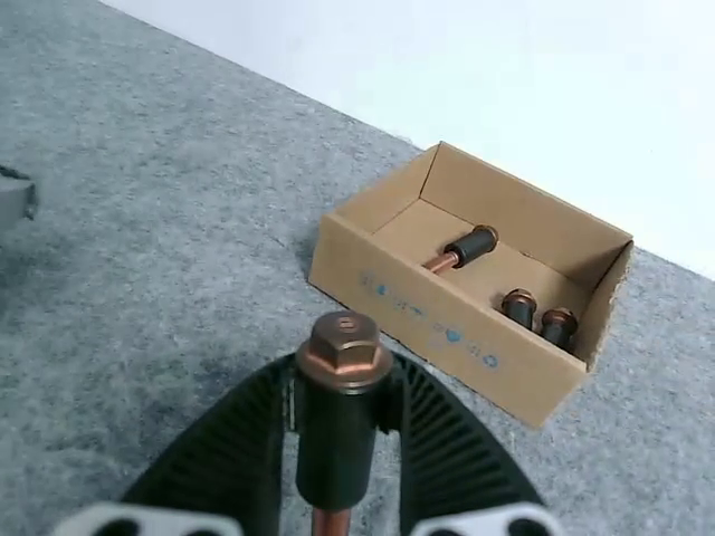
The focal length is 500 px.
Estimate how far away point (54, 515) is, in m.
0.18
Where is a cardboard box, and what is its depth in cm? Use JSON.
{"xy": [556, 251], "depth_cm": 36.4}
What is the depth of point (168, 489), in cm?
7.9
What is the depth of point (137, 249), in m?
0.29
